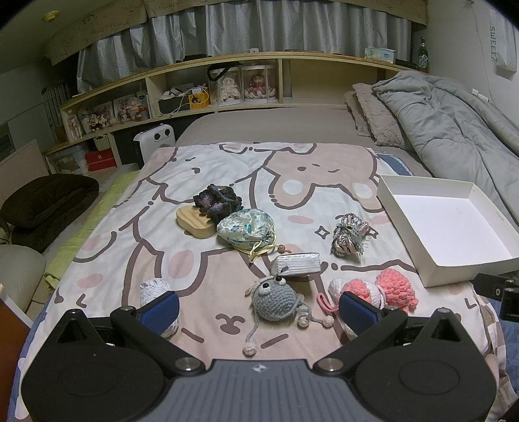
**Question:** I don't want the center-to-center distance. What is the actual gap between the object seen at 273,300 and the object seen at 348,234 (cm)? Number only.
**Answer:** 11.4

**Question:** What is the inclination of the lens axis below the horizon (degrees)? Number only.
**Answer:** 35

